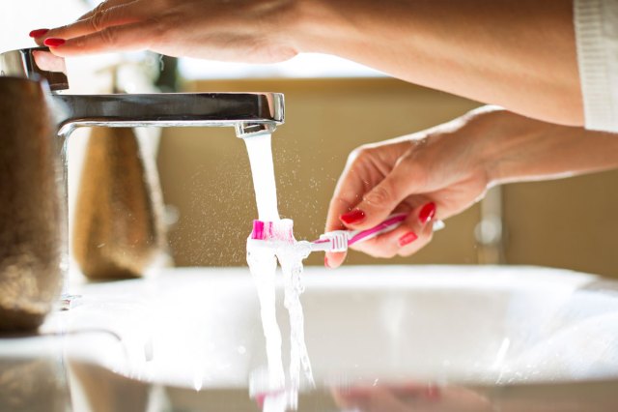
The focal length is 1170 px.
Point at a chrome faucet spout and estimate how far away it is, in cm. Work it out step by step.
Pixel: (173, 110)
Edges: (57, 110), (283, 110)
Apparent size = 283 − 57 = 226 px
True size ≈ 15.8 cm
Distance from the camera = focal length × true size / apparent size = 1170 × 15.8 / 226 = 81.8 cm
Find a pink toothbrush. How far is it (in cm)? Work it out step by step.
Pixel: (333, 236)
Edges: (250, 238), (443, 226)
Apparent size = √((443 − 250)² + (238 − 226)²) = 193 px
True size ≈ 15.5 cm
Distance from the camera = focal length × true size / apparent size = 1170 × 15.5 / 193 = 94.0 cm
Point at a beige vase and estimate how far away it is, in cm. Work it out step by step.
Pixel: (117, 209)
Edges: (117, 128), (117, 277)
Apparent size = 277 − 128 = 149 px
True size ≈ 13.8 cm
Distance from the camera = focal length × true size / apparent size = 1170 × 13.8 / 149 = 108.4 cm
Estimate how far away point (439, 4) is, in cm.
79.8
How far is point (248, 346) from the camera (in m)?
0.96
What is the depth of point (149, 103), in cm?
81.9
